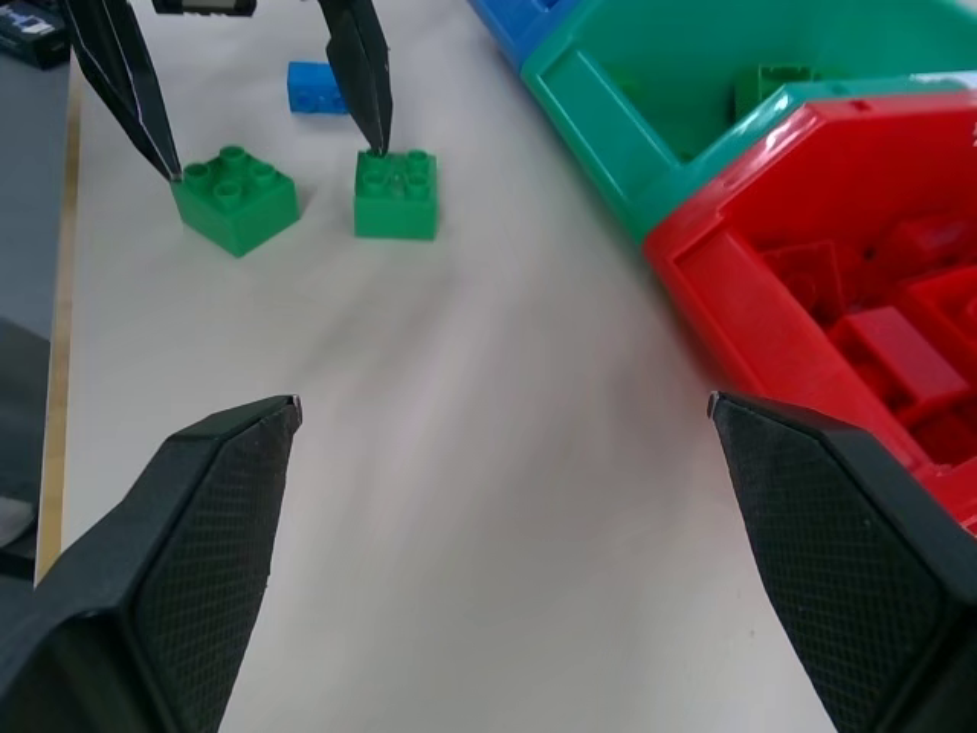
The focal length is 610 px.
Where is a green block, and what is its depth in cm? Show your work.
Position in the image: (232, 197)
Edge pixels: (211, 239), (262, 162)
Apparent size = √((262 − 211)² + (239 − 162)²) = 92 px
Real size ≈ 3.4 cm
Distance = focal length × real size / apparent size = 610 × 3.4 / 92 = 22.5 cm
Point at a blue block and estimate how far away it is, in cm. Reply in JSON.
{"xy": [313, 92], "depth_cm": 27.6}
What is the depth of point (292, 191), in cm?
22.9
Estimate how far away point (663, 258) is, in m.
0.204
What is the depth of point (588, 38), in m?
0.259
